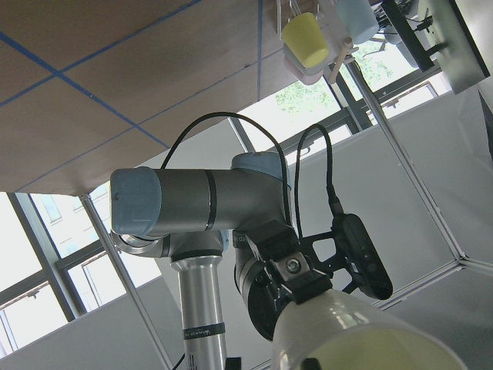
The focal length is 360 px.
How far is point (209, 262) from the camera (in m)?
0.681
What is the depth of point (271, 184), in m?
0.476
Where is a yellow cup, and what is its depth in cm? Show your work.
Pixel: (302, 35)
Opposite edges: (293, 18), (317, 65)
Size in pixels = √((317 − 293)² + (65 − 18)²) = 53 px
Real size ≈ 10.1 cm
Distance from the camera = focal length × real size / size in pixels = 360 × 10.1 / 53 = 68.6 cm
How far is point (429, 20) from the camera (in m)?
1.097
